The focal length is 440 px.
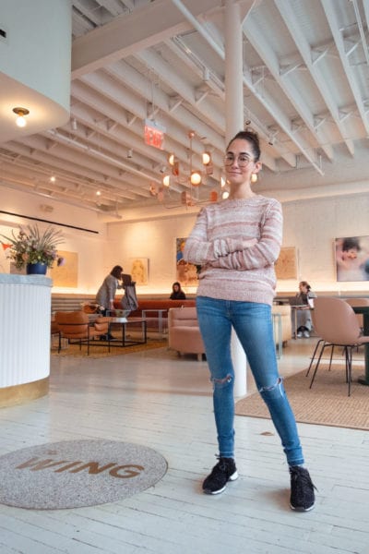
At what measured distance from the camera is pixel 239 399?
3867 mm

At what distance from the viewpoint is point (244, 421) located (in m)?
3.09

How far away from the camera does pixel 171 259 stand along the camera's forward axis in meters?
14.3

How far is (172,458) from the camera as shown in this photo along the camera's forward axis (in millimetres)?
2336

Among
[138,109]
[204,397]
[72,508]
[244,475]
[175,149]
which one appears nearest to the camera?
[72,508]

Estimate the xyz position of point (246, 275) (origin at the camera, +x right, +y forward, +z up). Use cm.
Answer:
(25, 178, 1)

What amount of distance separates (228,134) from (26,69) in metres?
2.23

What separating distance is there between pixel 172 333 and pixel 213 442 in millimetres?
4137

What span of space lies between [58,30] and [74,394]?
4017 millimetres

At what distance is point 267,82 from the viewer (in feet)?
26.5

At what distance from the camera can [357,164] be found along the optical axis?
11.4 meters

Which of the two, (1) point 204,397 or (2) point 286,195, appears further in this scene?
(2) point 286,195

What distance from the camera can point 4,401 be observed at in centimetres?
357

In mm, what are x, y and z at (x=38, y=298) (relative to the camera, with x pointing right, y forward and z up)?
(-1325, 3969, -196)

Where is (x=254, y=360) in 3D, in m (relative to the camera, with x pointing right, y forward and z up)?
(0.28, 1.79, -0.34)

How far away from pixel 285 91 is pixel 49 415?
261 inches

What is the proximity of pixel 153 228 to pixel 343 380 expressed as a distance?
35.8ft

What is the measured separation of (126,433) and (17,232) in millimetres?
11136

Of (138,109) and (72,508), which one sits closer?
(72,508)

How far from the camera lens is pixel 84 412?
11.2 feet

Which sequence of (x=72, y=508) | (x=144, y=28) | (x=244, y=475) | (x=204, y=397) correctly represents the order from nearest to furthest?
(x=72, y=508), (x=244, y=475), (x=204, y=397), (x=144, y=28)

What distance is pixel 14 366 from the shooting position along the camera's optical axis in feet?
12.1
